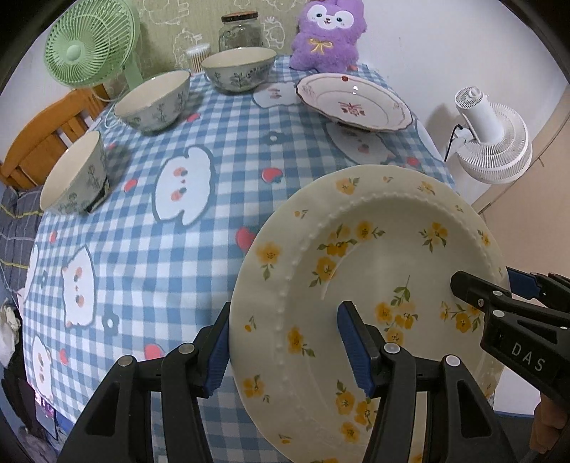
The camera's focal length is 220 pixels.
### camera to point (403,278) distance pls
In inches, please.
5.2

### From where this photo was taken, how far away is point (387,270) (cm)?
13.4

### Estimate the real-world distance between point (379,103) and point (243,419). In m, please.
0.453

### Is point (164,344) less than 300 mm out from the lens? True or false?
True

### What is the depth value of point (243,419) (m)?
0.138

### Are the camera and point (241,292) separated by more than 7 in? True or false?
False

